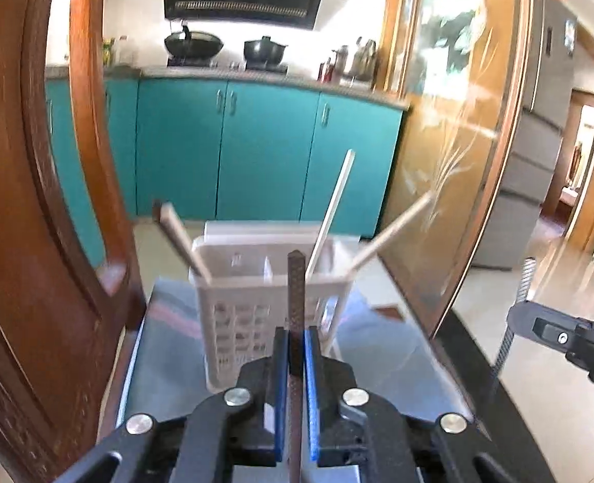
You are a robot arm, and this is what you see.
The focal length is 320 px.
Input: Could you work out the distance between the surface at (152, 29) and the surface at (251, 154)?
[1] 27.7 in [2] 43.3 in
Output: [2] 43.3 in
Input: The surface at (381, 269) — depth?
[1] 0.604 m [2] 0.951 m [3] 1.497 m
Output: [3] 1.497 m
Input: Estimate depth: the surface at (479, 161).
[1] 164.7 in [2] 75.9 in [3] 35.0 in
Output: [3] 35.0 in
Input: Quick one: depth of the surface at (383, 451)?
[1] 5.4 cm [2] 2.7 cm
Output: [1] 5.4 cm
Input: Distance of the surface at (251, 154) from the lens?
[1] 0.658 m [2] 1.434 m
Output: [2] 1.434 m
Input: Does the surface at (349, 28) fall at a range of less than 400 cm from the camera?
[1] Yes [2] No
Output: [1] Yes
